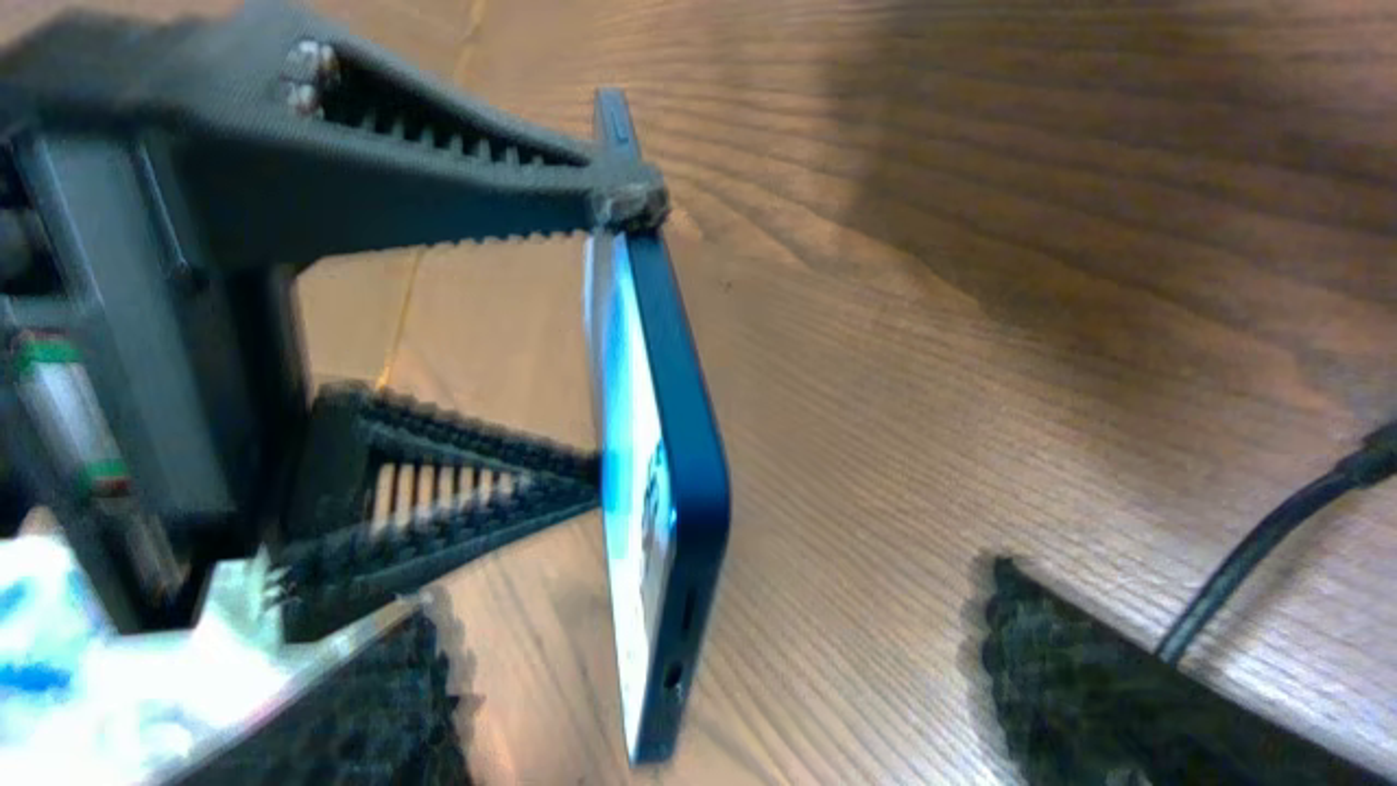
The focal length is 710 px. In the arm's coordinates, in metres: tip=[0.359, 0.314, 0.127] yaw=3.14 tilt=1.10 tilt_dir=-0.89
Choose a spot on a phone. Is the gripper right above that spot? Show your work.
Phone: at (666, 509)
Going straight down, the gripper lands at: (690, 649)
Error right in the image ~ 0.013 m, after correcting for the viewing angle (in raw pixels, the point is left of the landing spot)
Error up in the image ~ 0.016 m
Image right, in the arm's axes = (cos(yaw), sin(yaw)) = (cos(3.14), sin(3.14)) = (-1.000, 0.002)
Image up, in the arm's axes = (-sin(yaw), cos(yaw)) = (-0.002, -1.000)
Move = error right * image right + error up * image up = 0.013 * (-1.000, 0.002) + 0.016 * (-0.002, -1.000) = (-0.013, -0.016) m
New position = tip + move = (0.359, 0.314) + (-0.013, -0.016) = (0.346, 0.298) m
Distance to move = sqrt((-0.013)**2 + (-0.016)**2) = 0.021 m
Lined up (within 0.02 m)? 0.021 >= 0.02, so no
